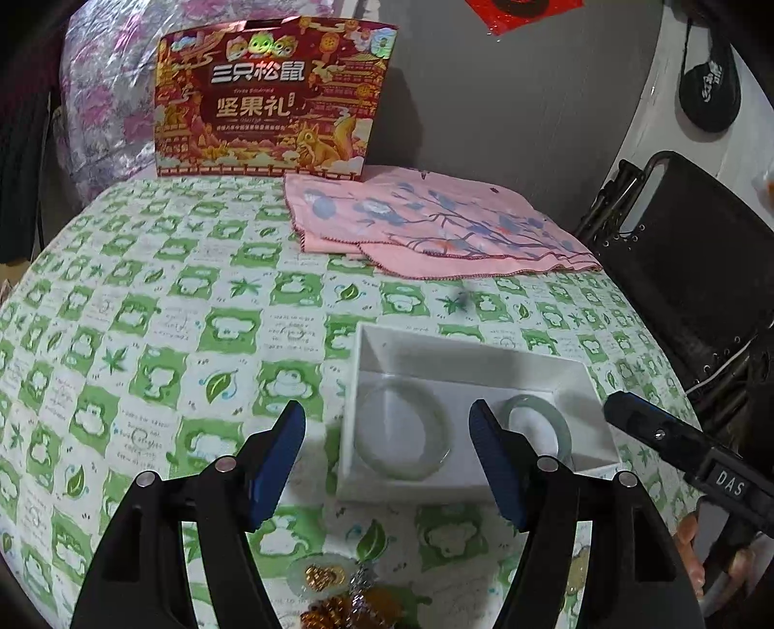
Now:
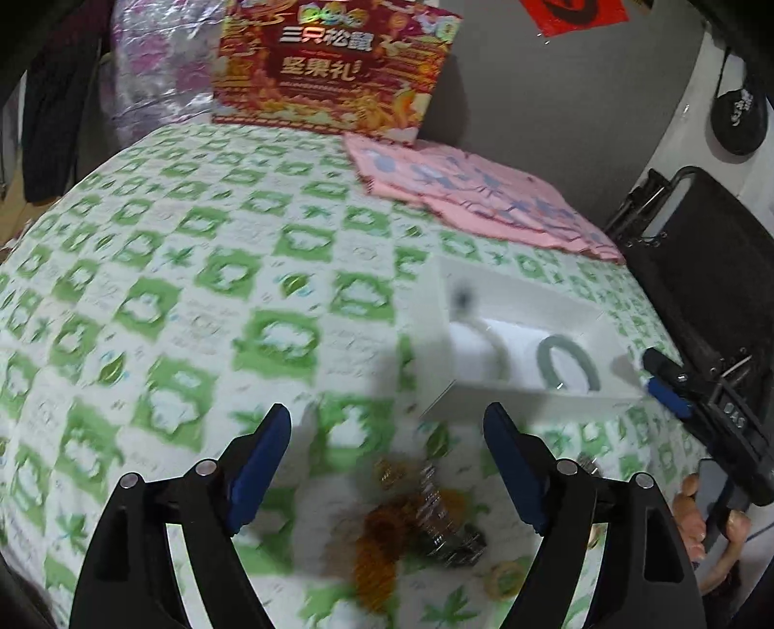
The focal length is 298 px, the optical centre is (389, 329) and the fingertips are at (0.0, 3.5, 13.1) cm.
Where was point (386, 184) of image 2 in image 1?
[319, 237]
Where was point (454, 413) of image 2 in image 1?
[389, 509]
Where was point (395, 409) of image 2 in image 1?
[324, 514]
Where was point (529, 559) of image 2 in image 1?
out of view
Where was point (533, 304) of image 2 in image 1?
[488, 362]
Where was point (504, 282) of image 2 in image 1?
[448, 345]
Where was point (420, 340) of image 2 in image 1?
[346, 436]
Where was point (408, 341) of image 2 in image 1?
[337, 436]
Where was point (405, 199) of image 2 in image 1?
[341, 251]
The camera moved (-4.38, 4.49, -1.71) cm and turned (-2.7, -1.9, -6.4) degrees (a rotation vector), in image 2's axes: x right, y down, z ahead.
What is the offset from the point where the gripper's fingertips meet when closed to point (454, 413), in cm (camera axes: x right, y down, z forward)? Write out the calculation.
In image 1: (389, 509)
Lens distortion: too large to triangulate
Estimated depth ≈ 14.8 cm
Right of the camera ≈ 3.4 cm
Down from the camera ≈ 4.4 cm
Offset = (right, down, depth) - fingertips = (3.4, 4.4, 14.8) - (0.0, 3.5, 13.1) = (3.4, 0.9, 1.7) cm
Between the fingers? maybe
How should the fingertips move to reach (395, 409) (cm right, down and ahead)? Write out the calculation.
In image 1: (324, 514)
Lens distortion: too large to triangulate
Estimated depth ≈ 15.6 cm
Right of the camera = (x - centre x) * depth / focal length = (395 - 389) * 15.6 / 298 = 0.3 cm
Down from the camera = (y - centre y) * depth / focal length = (409 - 329) * 15.6 / 298 = 4.2 cm
Offset = (right, down, depth) - fingertips = (0.3, 4.2, 15.6) - (0.0, 3.5, 13.1) = (0.3, 0.7, 2.5) cm
Between the fingers? no
